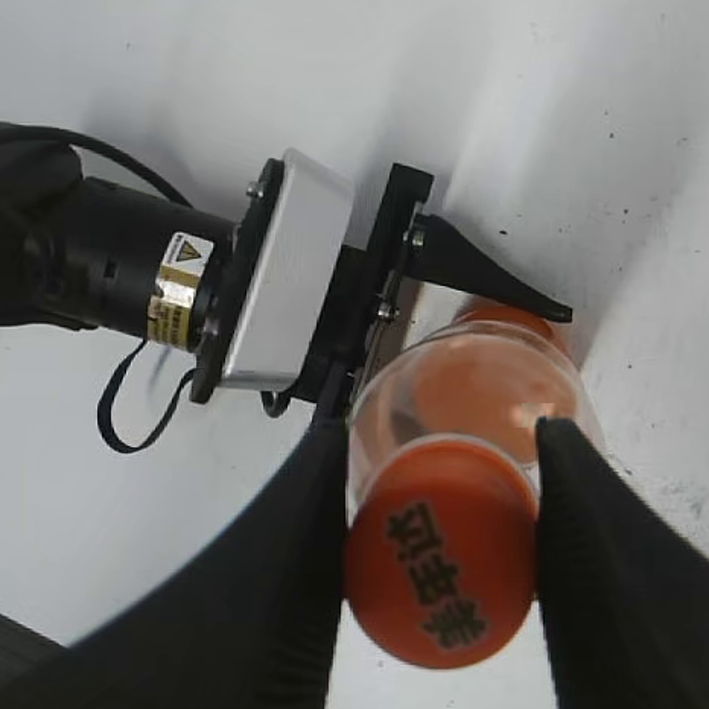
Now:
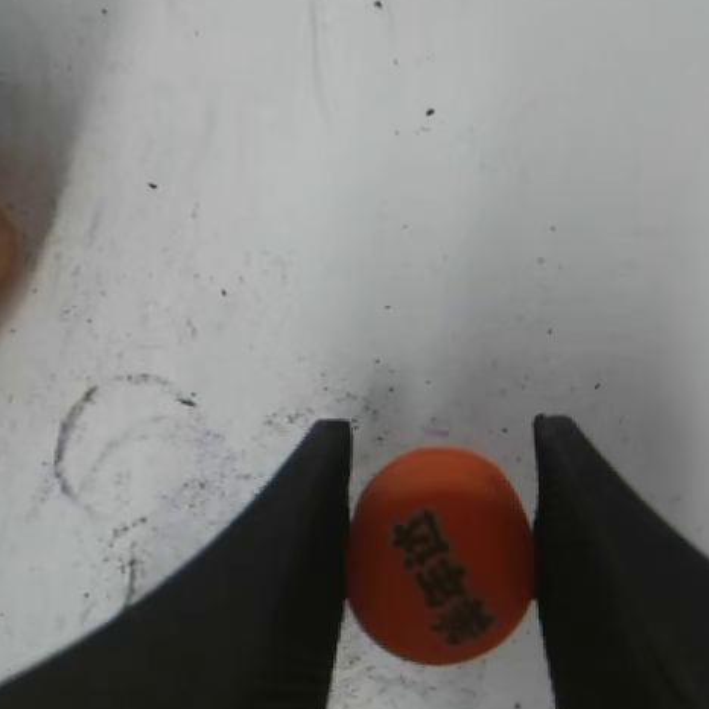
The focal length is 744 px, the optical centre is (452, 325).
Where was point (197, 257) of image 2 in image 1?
[642, 411]
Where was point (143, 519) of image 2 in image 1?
hidden
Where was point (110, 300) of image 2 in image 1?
[599, 421]
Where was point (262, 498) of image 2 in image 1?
on the gripper
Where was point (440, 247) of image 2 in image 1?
out of view
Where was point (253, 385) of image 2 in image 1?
[657, 475]
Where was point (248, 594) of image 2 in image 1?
on the gripper
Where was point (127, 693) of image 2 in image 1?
on the gripper
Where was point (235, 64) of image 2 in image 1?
[680, 321]
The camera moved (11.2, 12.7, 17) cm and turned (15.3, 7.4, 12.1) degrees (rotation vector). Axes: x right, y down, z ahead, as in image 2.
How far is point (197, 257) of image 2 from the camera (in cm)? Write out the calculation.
In image 1: (642, 411)
Lens distortion: small
Without the rotation = (642, 411) rotated by (-15.3, -7.4, -12.1) degrees = (587, 583)
Disparity in x = 587 - 197 = 390 px
Pixels from centre = 587 - 452 = 135 px
Depth = (focal length · move right - pixels from centre · move ahead) / disparity = (744 · 11.2 - 135 · 17) / 390 = (8332.8 - 2295) / 390 = 6037.8 / 390 = 15.5 cm
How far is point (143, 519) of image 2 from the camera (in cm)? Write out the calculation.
In image 1: hidden, so can't triangulate
Depth ≈ 14.8 cm
